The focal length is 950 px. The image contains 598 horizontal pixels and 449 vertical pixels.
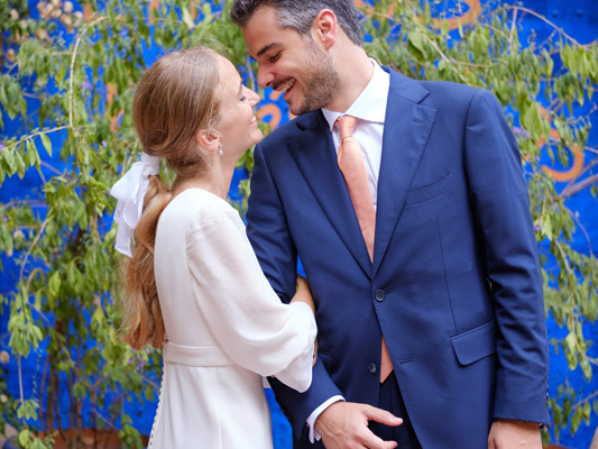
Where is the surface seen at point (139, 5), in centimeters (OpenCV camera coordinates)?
(-65, -89, 381)

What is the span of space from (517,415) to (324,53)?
3.02ft

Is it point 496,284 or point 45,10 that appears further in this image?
point 45,10

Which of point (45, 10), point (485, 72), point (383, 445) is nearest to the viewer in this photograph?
point (383, 445)

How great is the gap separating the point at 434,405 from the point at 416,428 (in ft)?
0.20

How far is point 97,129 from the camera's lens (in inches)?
137

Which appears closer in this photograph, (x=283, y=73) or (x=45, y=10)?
(x=283, y=73)

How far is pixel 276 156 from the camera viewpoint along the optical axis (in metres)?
2.30

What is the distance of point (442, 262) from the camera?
81.4 inches

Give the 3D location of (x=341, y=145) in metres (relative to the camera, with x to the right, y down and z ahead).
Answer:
(0.10, -0.18, 2.20)

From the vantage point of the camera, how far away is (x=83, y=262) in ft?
12.0

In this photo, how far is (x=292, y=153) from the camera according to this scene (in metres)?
2.29

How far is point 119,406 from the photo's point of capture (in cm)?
419

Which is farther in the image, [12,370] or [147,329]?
[12,370]

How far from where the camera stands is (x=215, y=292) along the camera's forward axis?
201cm

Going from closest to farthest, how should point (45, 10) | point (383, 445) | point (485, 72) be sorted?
point (383, 445) → point (485, 72) → point (45, 10)

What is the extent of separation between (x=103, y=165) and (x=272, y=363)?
1723 millimetres

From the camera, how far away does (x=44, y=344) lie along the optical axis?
4.52m

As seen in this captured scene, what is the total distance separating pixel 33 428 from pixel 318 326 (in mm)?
2553

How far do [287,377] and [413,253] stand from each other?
382 mm

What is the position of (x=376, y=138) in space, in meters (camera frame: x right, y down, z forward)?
(0.18, -0.20, 2.22)

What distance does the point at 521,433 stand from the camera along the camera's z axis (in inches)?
78.7

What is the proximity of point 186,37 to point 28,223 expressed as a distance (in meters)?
0.94
